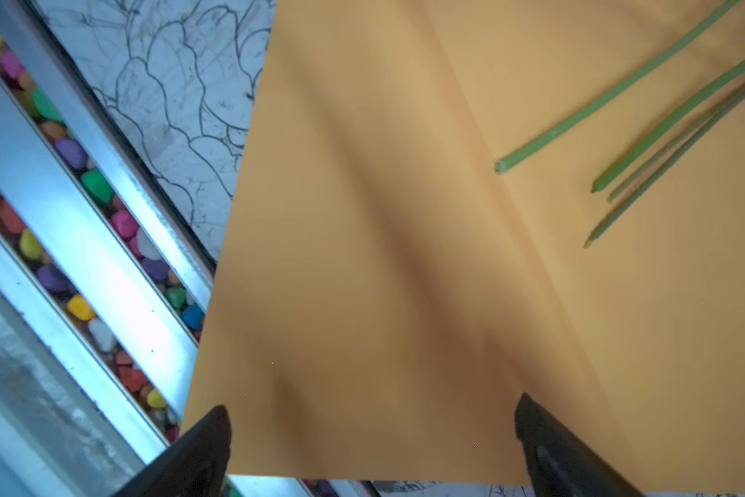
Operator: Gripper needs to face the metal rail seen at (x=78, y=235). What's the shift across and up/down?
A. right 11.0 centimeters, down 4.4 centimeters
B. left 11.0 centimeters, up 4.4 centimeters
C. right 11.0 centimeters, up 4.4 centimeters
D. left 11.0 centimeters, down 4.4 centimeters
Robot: B. left 11.0 centimeters, up 4.4 centimeters
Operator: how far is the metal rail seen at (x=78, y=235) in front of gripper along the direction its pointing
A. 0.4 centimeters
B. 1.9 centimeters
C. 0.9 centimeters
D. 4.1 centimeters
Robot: D. 4.1 centimeters
